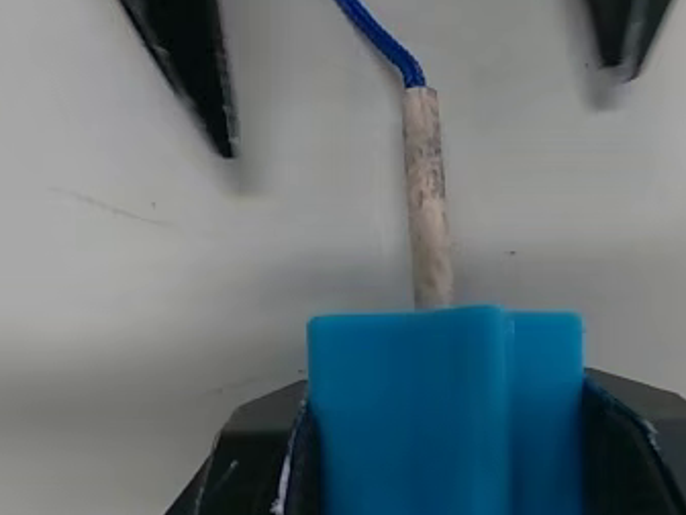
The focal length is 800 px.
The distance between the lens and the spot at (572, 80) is 12.0cm.
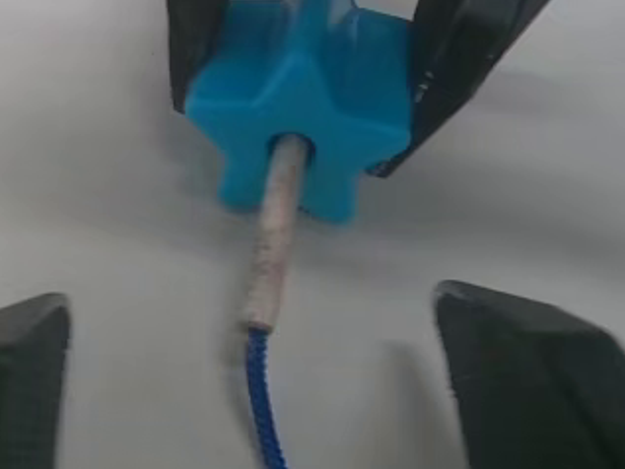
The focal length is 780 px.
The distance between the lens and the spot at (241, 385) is 10.4cm.
